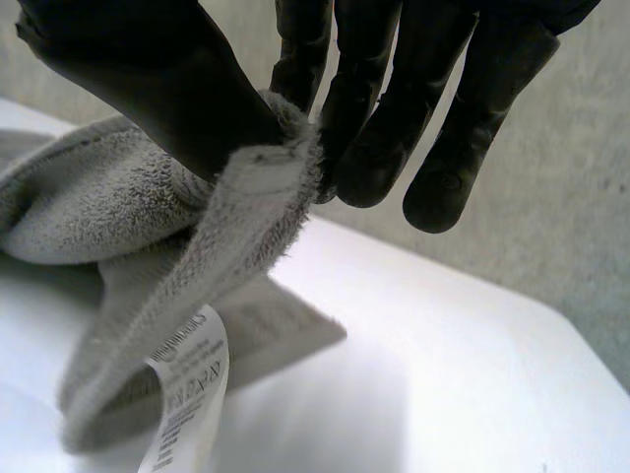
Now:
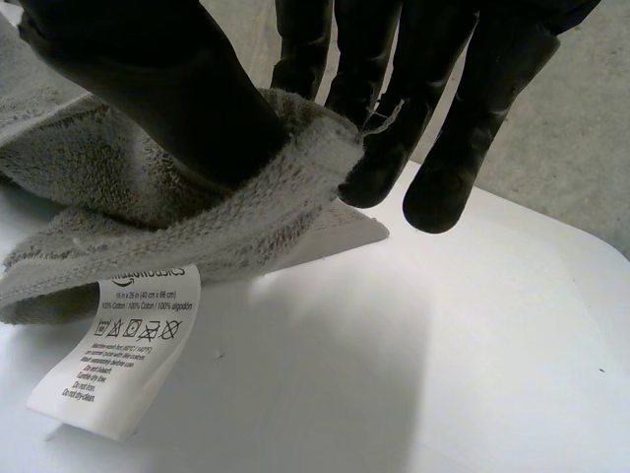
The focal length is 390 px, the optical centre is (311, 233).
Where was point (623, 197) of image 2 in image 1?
[566, 269]
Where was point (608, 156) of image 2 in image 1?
[549, 232]
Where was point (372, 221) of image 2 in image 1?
[333, 319]
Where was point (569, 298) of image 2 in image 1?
[517, 383]
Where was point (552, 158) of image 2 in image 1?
[501, 234]
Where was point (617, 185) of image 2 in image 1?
[560, 258]
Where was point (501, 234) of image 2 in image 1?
[456, 315]
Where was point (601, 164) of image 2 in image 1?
[544, 239]
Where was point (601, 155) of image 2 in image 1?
[543, 231]
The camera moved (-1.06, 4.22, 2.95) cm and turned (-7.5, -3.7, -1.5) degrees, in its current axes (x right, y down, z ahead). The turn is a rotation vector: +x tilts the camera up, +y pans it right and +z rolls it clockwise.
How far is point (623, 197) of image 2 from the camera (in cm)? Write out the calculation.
In image 1: (566, 269)
Lens distortion: small
Corrected for the turn = (566, 269) rotated by (7.5, 3.7, 1.5) degrees = (602, 226)
Disparity in y = 226 − 197 = 29 px
Pixels from centre = 226 − 233 = -7 px
Depth = (focal length × move down − pixels from centre × move ahead) ÷ disparity = (390 × 4.22 − (-7) × 2.95) ÷ 29 = (1645.8 − (-20.65)) ÷ 29 = 1666.45 ÷ 29 = 57.5 cm
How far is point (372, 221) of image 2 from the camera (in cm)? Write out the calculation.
In image 1: (333, 319)
Lens distortion: small
Corrected for the turn = (333, 319) rotated by (7.5, 3.7, 1.5) degrees = (356, 268)
Disparity in y = 268 − 221 = 47 px
Pixels from centre = 268 − 233 = 35 px
Depth = (focal length × move down − pixels from centre × move ahead) ÷ disparity = (390 × 4.22 − 35 × 2.95) ÷ 47 = (1645.8 − 103.25) ÷ 47 = 1542.55 ÷ 47 = 32.8 cm
